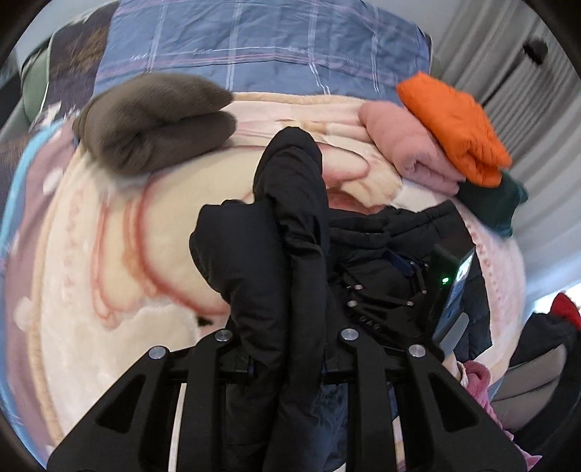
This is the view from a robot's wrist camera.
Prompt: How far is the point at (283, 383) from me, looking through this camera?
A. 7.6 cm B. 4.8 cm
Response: A.

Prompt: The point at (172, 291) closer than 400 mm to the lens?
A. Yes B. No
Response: A.

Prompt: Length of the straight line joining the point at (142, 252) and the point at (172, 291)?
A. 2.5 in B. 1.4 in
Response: A.

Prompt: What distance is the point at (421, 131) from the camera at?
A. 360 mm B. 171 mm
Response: A.

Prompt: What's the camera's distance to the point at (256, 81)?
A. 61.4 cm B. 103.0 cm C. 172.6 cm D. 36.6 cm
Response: A.

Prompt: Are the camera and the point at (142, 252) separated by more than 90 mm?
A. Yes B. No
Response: A.

